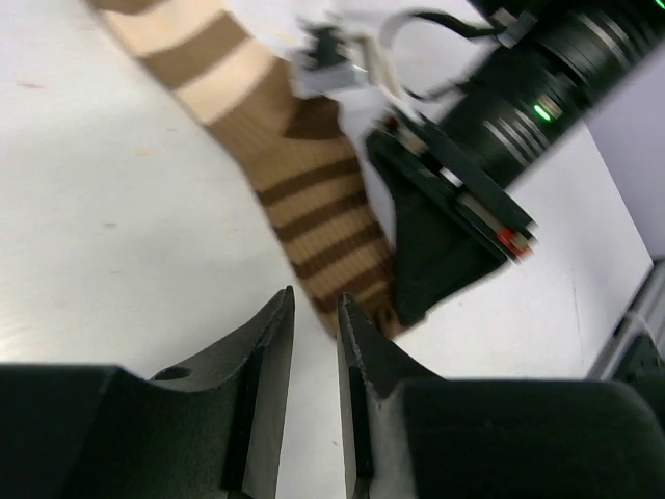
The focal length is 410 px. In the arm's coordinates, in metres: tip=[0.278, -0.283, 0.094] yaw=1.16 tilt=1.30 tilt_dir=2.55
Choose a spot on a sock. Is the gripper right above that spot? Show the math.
Sock: at (312, 198)
Going straight down, the gripper lands at: (233, 331)
Error right in the picture ~ 0.040 m
Error up in the picture ~ 0.087 m
Picture right, in the arm's axes = (cos(yaw), sin(yaw)) = (cos(1.16), sin(1.16)) = (0.399, 0.917)
Picture up, in the arm's axes = (-sin(yaw), cos(yaw)) = (-0.917, 0.399)
Move = error right * picture right + error up * picture up = 0.040 * (0.399, 0.917) + 0.087 * (-0.917, 0.399) = (-0.064, 0.071) m
Target = tip + move = (0.278, -0.283) + (-0.064, 0.071) = (0.214, -0.212) m
Length of the move = sqrt((-0.064)**2 + 0.071**2) = 0.096 m
Lined up (within 0.02 m)? 0.096 >= 0.02, so no
